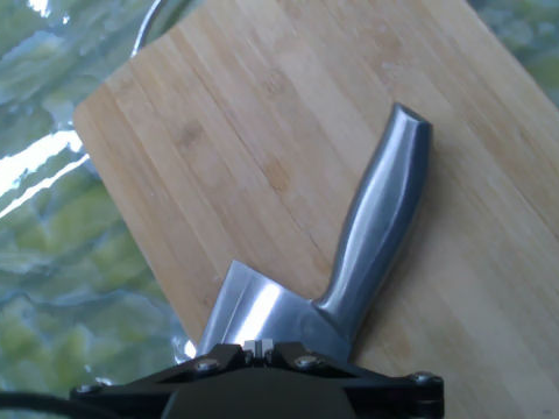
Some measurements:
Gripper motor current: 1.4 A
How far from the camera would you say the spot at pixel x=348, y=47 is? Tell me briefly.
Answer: 0.293 metres from the camera.
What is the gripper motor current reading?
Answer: 1.4 A
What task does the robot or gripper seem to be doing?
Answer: It seems to be reaching for or handling a metal kitchen tool on a board.
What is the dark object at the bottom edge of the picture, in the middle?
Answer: The gripper
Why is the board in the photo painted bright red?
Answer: It isn't red; it's light tan wood.
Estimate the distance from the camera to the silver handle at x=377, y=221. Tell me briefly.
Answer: Around 0.261 metres.
